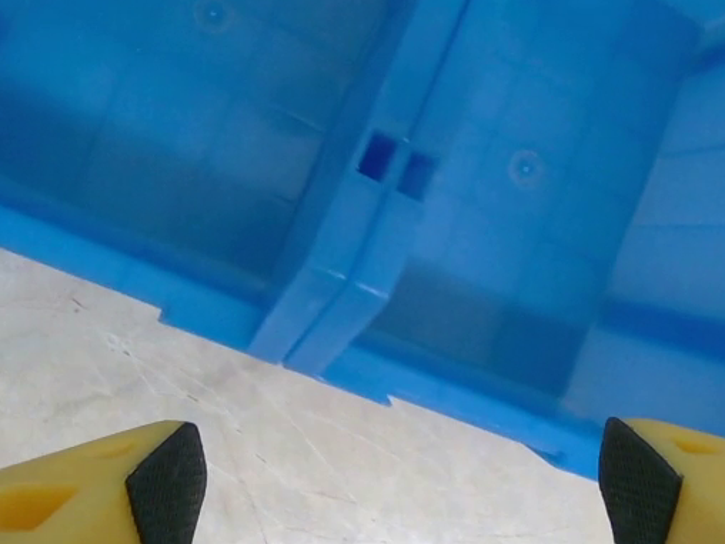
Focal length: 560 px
(1) How far must I push the gripper forward so the fingertips line up with the bright blue two-compartment plastic bin near (378, 252)? Give it in meters. Format: JSON
Solution: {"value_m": 0.054}
(2) Gripper-to-bright blue two-compartment plastic bin near (378, 252) alignment offset, please. Give it in meters. Format: JSON Count right and down as positive.
Solution: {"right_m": -0.005, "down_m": -0.009}
